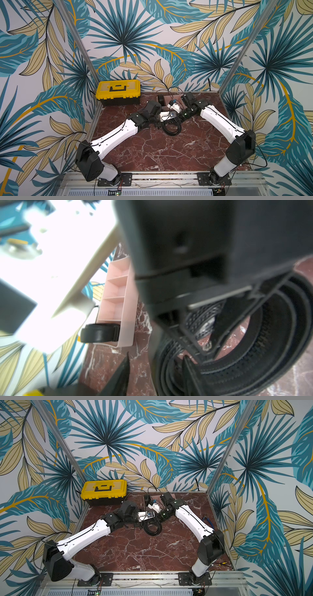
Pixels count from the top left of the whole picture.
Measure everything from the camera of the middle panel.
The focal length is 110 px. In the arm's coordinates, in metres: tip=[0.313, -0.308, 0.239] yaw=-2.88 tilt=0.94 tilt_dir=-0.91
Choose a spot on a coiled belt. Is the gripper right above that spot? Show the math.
Coiled belt: at (99, 333)
Spot straight below the gripper: (156, 359)
Gap right in the image ≈ -0.223 m
Gap up in the image ≈ 0.036 m
Image right, in the arm's axes = (cos(yaw), sin(yaw)) = (cos(-2.88), sin(-2.88)) = (-0.966, -0.259)
Image up, in the arm's axes = (-sin(yaw), cos(yaw)) = (0.259, -0.966)
Move = gap right · image right + gap up · image up = -0.223 · (-0.966, -0.259) + 0.036 · (0.259, -0.966) = (0.225, 0.023) m
Goal = tip + move = (0.313, -0.308) + (0.225, 0.023) = (0.538, -0.285) m
Length of the move = √(0.225² + 0.023²) = 0.226 m
Lined up (within 0.02 m)? 0.226 ≥ 0.02, so no
